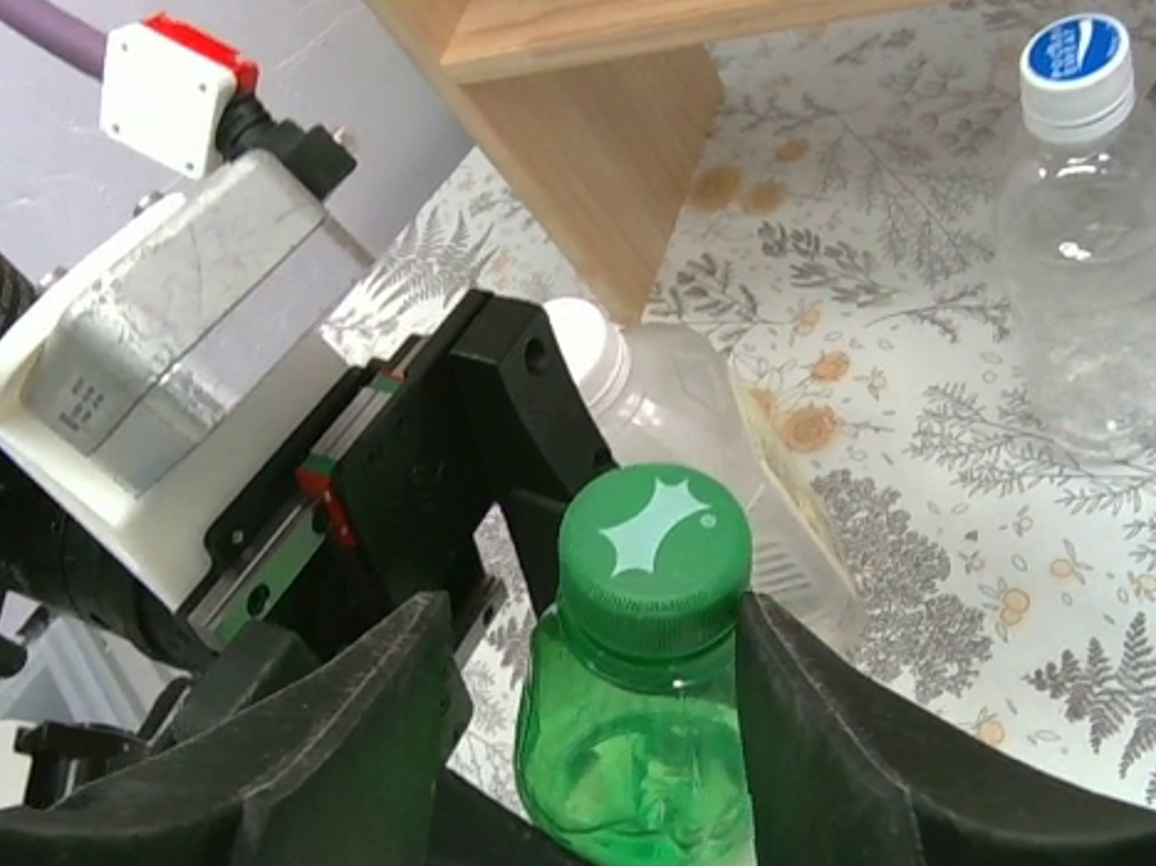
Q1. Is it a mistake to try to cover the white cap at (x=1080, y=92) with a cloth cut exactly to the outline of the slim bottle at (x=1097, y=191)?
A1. no

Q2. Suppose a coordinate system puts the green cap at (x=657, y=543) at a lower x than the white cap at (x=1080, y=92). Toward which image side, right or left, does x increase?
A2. right

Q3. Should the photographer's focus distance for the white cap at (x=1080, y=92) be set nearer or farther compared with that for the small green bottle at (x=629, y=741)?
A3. farther

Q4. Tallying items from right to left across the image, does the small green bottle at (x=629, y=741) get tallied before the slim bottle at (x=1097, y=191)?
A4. no

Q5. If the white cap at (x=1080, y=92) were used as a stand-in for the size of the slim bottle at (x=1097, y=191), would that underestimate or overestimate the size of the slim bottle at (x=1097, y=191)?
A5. underestimate

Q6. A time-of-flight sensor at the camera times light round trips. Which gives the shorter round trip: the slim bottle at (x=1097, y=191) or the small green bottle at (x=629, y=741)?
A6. the small green bottle

